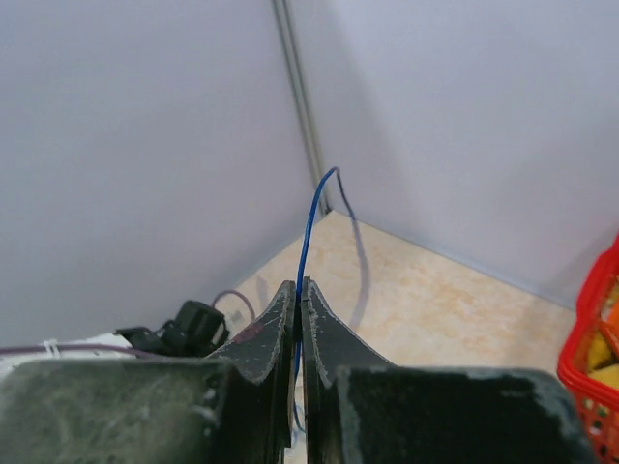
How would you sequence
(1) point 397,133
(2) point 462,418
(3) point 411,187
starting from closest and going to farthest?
(2) point 462,418, (1) point 397,133, (3) point 411,187

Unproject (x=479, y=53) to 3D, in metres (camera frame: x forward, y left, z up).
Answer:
(0.606, -0.274, 0.293)

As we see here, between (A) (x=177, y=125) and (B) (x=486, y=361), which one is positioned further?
(A) (x=177, y=125)

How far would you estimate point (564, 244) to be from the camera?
0.69m

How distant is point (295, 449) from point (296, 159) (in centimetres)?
96.5

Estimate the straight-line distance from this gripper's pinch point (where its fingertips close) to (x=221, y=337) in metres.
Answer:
0.54

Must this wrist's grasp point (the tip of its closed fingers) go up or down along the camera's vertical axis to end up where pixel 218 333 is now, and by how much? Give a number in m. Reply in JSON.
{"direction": "down", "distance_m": 0.141}

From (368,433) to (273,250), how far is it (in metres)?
1.06

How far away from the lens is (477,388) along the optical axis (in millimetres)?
33

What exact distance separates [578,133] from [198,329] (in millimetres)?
655

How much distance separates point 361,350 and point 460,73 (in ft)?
2.25

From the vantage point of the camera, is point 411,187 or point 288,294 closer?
point 288,294

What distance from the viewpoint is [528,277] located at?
0.78 meters

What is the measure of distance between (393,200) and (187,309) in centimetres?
56.9

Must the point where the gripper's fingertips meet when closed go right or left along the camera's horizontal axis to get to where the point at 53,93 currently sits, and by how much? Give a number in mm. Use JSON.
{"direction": "left", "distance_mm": 410}

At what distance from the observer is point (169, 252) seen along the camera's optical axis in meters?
0.86

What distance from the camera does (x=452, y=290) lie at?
0.82 metres

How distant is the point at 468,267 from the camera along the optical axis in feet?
2.84

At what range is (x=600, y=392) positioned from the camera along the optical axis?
39.5cm

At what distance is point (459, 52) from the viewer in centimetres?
62.7

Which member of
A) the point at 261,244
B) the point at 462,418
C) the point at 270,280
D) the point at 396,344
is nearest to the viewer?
the point at 462,418

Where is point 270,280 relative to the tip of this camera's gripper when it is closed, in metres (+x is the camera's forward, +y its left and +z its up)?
(0.811, 0.095, -0.095)

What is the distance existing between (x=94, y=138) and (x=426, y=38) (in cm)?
61.1

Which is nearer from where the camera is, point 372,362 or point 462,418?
point 462,418

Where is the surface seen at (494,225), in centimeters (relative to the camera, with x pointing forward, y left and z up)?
(77.1, -37.9, 1.9)

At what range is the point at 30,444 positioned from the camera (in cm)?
2.9

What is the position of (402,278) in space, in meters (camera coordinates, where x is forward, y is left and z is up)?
(0.877, -0.216, -0.101)
